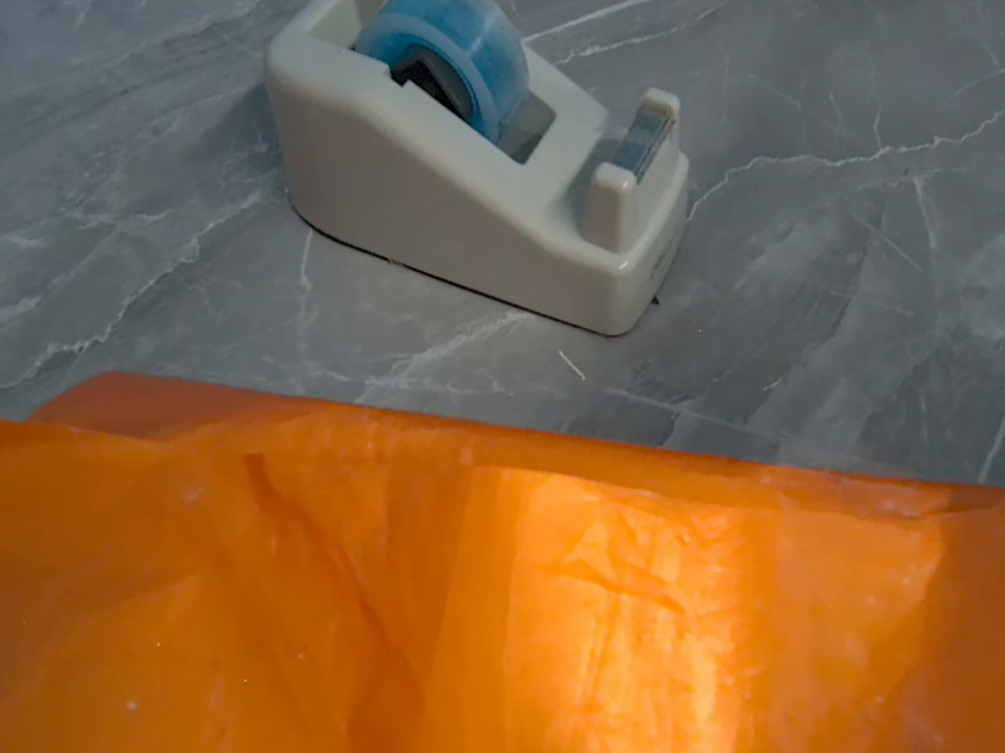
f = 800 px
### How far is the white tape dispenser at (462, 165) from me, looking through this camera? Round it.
21 centimetres.

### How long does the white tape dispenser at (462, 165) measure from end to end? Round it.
12 centimetres.

